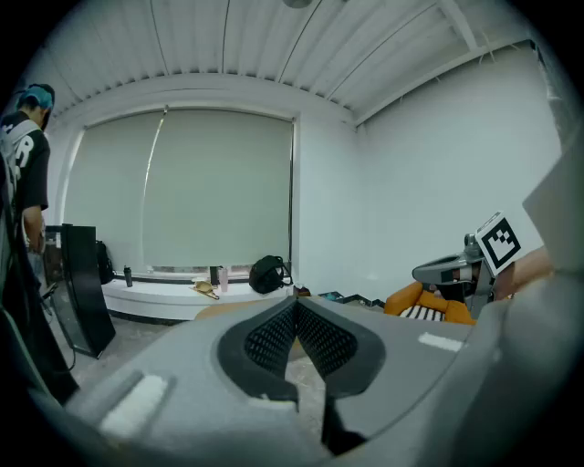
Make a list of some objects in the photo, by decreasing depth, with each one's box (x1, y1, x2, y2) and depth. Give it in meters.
window roller blind: [142, 109, 292, 266]; 1.355 m
black backpack: [249, 255, 293, 294]; 1.314 m
pink bottle: [219, 267, 228, 293]; 1.263 m

